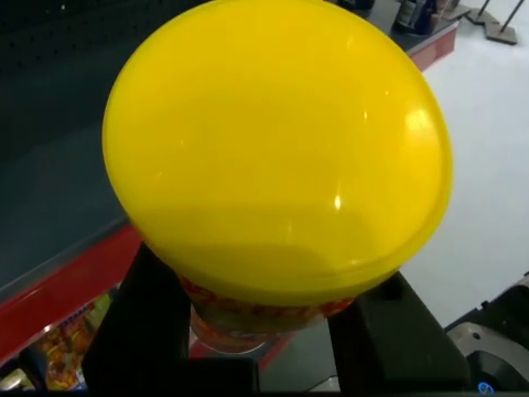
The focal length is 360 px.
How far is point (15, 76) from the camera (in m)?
0.438
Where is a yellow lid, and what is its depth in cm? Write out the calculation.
Position in the image: (278, 148)
Edge pixels: (104, 152), (450, 152)
Apparent span = 450 - 104 = 346 px
True span ≈ 6.3 cm
Depth = focal length × true span / apparent span = 360 × 6.3 / 346 = 6.6 cm
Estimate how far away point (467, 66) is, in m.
2.425
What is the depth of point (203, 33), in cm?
7.0
